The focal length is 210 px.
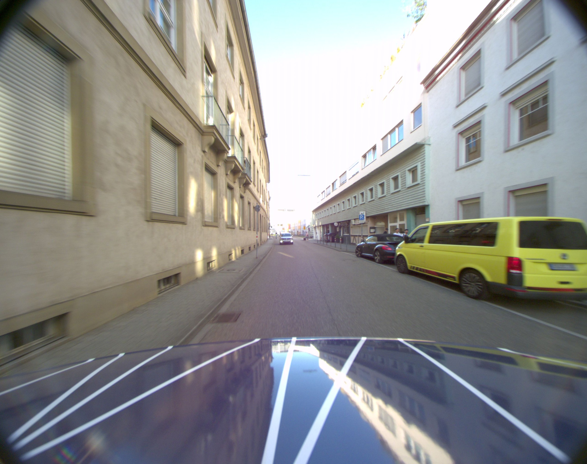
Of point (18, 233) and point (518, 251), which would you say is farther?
point (518, 251)

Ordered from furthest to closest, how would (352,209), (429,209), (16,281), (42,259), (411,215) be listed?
(352,209), (411,215), (429,209), (42,259), (16,281)

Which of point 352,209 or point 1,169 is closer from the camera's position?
point 1,169

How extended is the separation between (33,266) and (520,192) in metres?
11.7

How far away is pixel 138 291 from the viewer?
13.4ft

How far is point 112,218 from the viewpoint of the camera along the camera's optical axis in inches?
138

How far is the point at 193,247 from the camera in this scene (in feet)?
21.0

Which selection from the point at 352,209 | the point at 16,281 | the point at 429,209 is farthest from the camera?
the point at 352,209

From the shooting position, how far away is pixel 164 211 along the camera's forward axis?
523 cm

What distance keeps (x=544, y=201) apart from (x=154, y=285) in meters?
11.2

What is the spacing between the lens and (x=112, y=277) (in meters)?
3.50

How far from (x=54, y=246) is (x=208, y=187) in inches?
229

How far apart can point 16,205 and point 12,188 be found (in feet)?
0.65

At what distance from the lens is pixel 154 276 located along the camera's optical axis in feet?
15.0

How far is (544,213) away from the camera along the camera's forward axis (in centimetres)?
638

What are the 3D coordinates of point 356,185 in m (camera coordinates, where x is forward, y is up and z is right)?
(20.98, 4.97, 6.26)

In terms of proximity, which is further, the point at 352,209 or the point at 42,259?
the point at 352,209

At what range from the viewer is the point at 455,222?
967cm

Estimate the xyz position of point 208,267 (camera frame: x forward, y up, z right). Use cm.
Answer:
(818, -133, -341)

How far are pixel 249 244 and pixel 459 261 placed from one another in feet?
43.5

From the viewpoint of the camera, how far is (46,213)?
2.54 metres

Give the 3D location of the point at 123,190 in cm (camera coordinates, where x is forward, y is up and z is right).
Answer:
(374, 80, -311)

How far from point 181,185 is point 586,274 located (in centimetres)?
911
